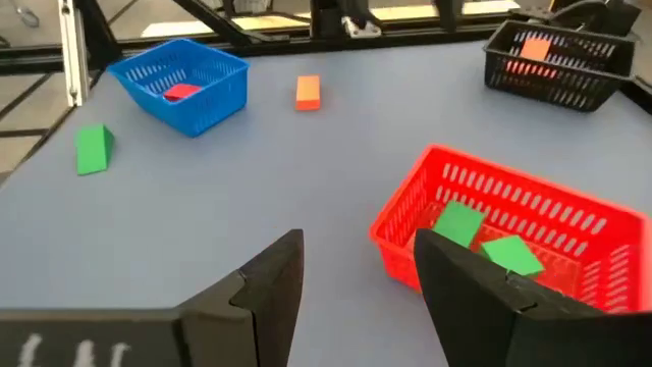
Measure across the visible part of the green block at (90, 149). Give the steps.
Actual size ≈ 3.6 cm
Endpoints: (77, 150), (111, 148)
Size in pixels = sqrt((111 - 77)^2 + (150 - 148)^2) = 34 px
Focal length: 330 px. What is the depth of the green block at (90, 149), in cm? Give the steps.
Depth = focal length * actual size / size in pixels = 330 * 3.6 / 34 = 34.9 cm
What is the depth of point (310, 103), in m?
0.412
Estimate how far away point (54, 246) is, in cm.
28.6
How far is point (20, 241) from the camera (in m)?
0.292
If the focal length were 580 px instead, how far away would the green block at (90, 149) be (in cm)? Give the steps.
Depth = focal length * actual size / size in pixels = 580 * 3.6 / 34 = 61.4 cm
